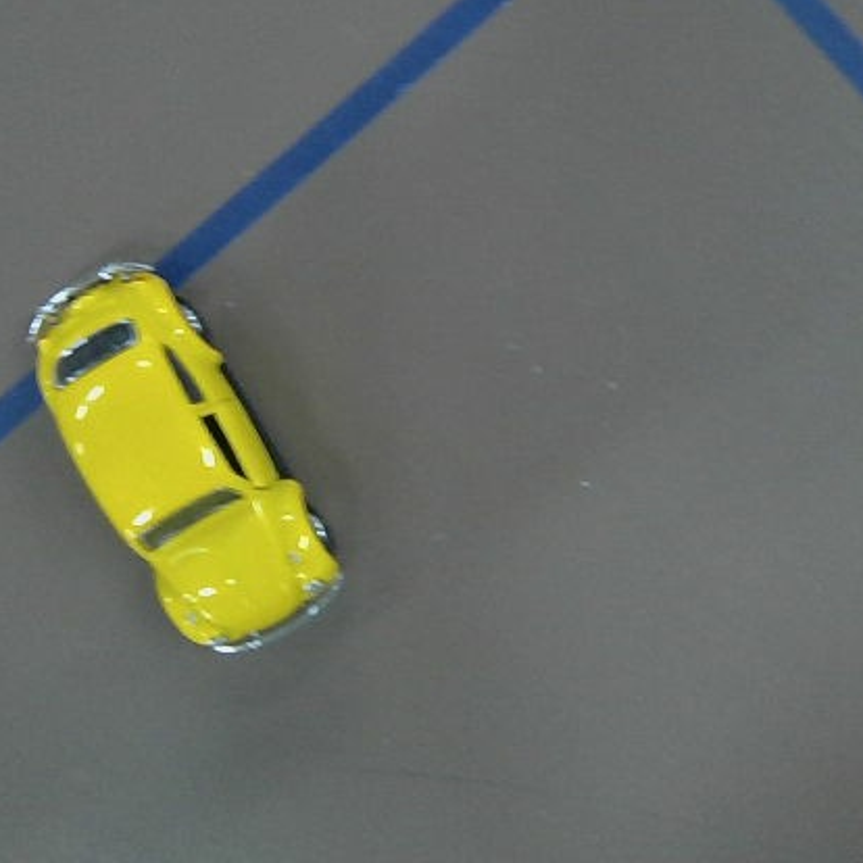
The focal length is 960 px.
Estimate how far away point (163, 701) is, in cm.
26.4
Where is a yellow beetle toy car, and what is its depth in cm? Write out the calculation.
Position in the image: (180, 465)
Edge pixels: (72, 284), (284, 633)
Size in pixels = sqrt((284 - 72)^2 + (633 - 284)^2) = 408 px
Physical size ≈ 11.0 cm
Distance = focal length * physical size / size in pixels = 960 * 11.0 / 408 = 25.9 cm
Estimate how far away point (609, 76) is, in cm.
26.1
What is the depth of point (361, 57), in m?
0.262
